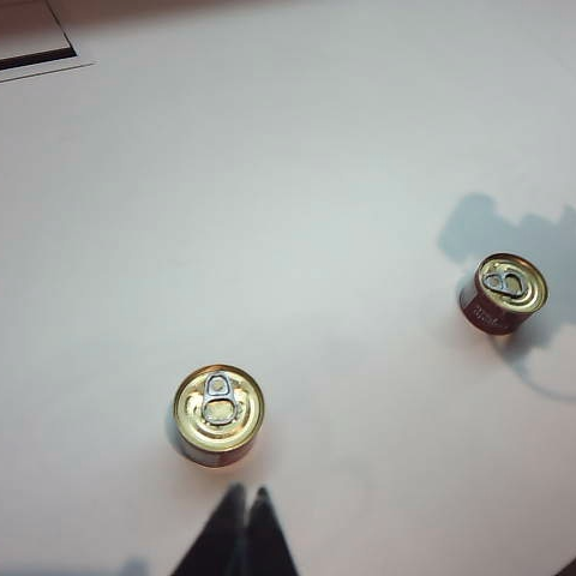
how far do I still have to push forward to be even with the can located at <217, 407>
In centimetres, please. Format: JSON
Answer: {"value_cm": 16.0}
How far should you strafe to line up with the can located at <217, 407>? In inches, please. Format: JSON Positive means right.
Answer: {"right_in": -1.5}
